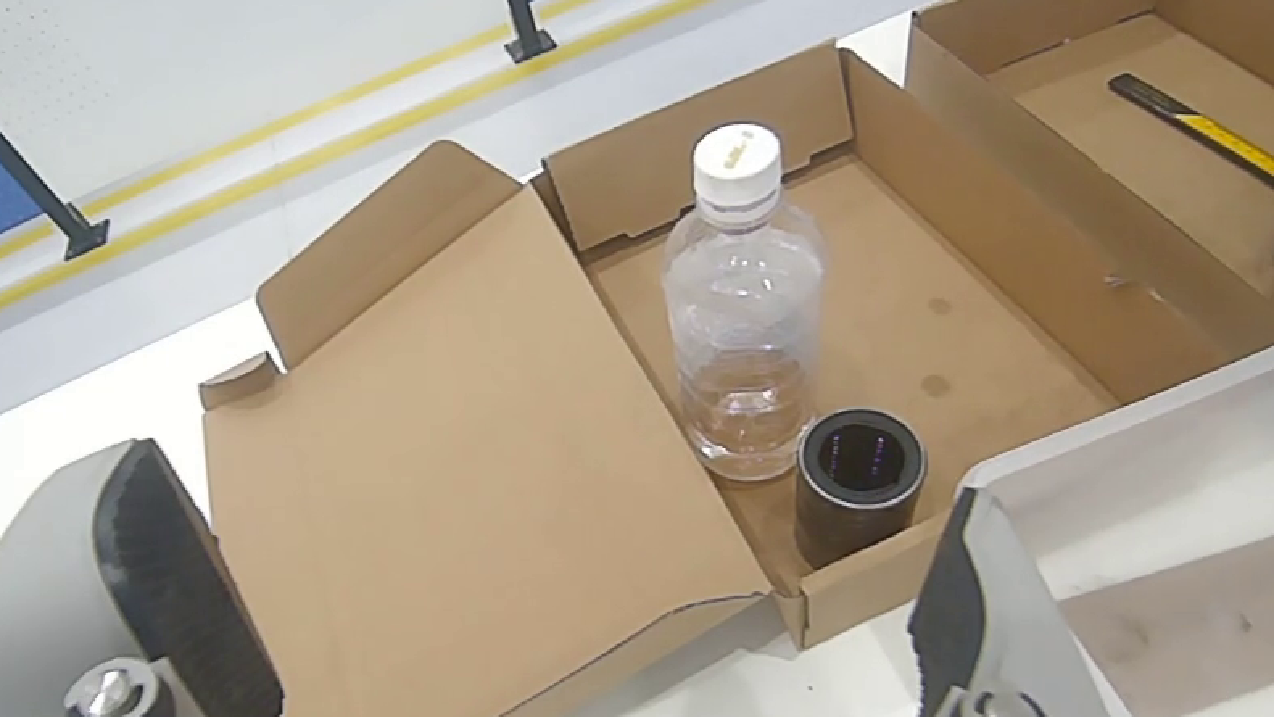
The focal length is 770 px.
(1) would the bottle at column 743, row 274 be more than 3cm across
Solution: yes
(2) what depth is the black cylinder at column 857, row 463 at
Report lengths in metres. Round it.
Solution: around 0.34m
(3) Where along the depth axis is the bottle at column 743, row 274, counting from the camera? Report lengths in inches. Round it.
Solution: around 12in
